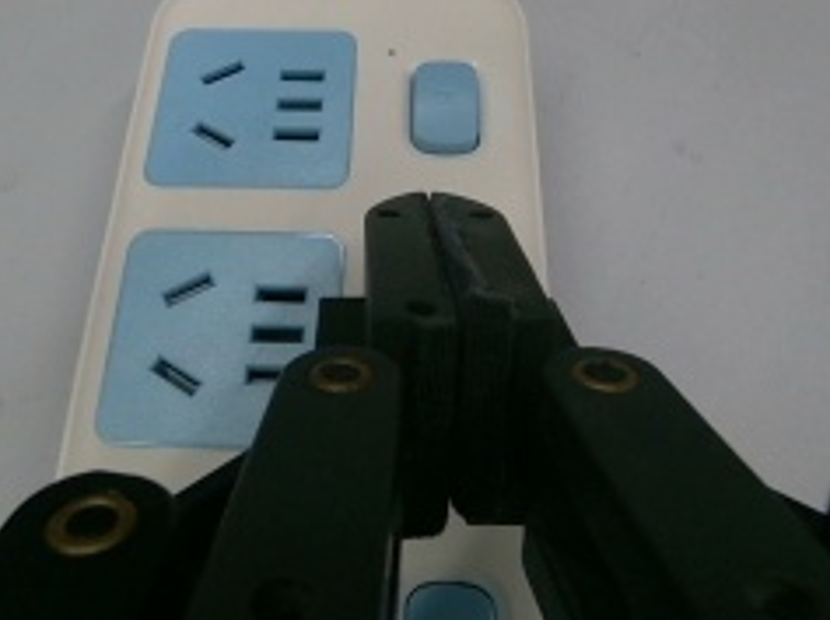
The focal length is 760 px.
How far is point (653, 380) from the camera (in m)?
0.074
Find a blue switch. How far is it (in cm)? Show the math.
Pixel: (443, 82)
Endpoints: (411, 108), (478, 108)
Apparent size = 478 - 411 = 67 px
Real size ~ 1.2 cm
Depth = focal length * real size / apparent size = 760 * 1.2 / 67 = 13.6 cm
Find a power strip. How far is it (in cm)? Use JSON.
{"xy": [334, 96], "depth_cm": 13.4}
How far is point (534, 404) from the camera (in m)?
0.077
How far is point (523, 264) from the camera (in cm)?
8.8
